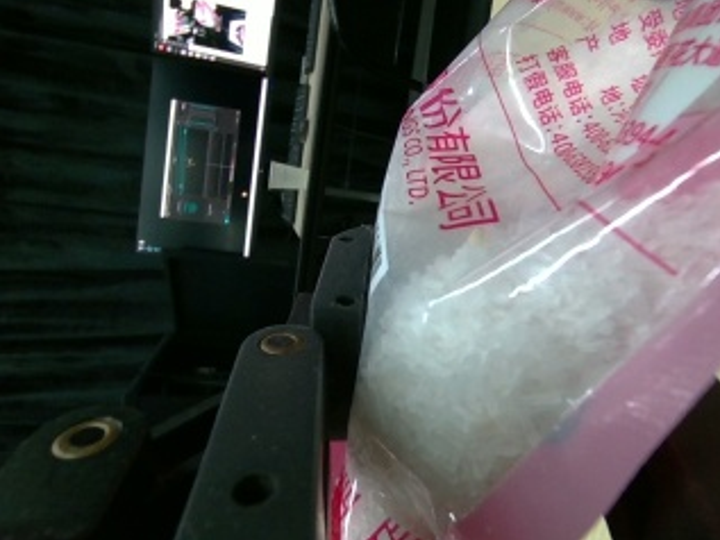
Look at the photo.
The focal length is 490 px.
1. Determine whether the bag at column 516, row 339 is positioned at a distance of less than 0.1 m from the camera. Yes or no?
yes
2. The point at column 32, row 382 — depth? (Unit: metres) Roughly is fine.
2.25 m
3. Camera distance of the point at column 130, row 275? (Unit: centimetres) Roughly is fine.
224 cm
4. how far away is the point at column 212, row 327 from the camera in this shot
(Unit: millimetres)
2106 mm
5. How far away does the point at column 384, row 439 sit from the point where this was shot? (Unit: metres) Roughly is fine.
0.08 m
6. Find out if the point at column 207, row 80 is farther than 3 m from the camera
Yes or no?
no
